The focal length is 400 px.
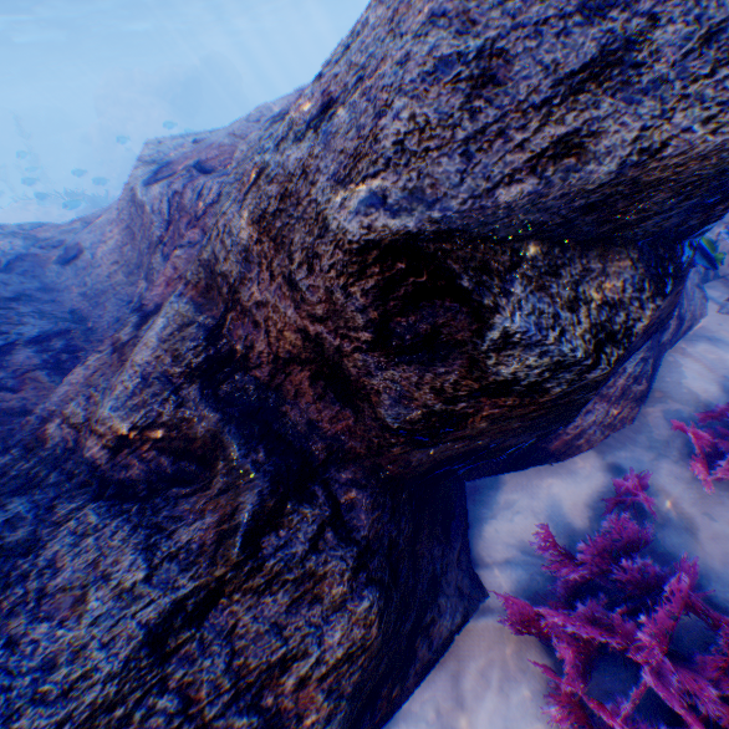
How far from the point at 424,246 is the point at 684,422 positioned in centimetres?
350

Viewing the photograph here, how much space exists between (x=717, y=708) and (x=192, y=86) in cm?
4292

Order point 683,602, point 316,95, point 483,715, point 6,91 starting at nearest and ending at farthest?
point 316,95 < point 683,602 < point 483,715 < point 6,91

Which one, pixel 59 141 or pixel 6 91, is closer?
pixel 59 141

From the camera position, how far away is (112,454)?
2.30 m

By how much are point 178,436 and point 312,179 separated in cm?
161

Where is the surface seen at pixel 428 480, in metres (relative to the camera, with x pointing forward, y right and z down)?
(2.78, 0.45, 0.81)

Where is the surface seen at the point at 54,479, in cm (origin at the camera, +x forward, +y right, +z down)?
(228, -175, 65)

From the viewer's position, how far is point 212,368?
93.7 inches

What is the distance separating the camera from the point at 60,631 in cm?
173

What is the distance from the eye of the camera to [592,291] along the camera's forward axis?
161cm

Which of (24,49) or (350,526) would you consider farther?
(24,49)

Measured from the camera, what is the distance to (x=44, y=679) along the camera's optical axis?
5.45 feet

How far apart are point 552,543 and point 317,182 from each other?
115 inches

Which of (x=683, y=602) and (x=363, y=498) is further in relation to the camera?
(x=683, y=602)

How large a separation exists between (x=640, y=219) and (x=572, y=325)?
592 mm

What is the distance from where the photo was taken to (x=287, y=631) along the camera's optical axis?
1880mm

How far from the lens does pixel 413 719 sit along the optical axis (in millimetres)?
2901

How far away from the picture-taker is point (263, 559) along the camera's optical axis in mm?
1958

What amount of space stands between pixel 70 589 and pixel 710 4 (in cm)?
339

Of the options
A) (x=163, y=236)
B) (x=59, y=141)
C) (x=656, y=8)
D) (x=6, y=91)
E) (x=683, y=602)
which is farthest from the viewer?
(x=6, y=91)

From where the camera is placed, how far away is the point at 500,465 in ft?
11.9

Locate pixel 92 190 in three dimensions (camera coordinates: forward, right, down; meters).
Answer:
(28.51, -19.21, -12.29)
